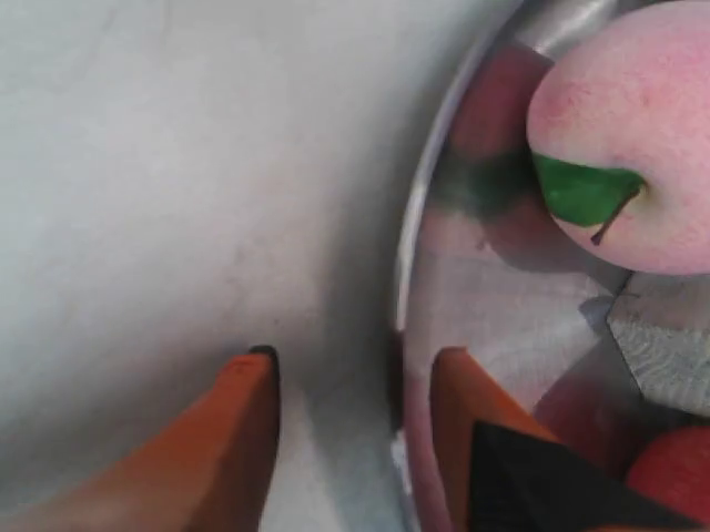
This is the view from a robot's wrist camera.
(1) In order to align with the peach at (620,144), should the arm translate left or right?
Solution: right
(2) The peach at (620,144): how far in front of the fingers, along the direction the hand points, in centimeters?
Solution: 1.7
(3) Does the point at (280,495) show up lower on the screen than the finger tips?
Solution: yes
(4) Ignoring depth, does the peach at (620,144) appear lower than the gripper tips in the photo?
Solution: no
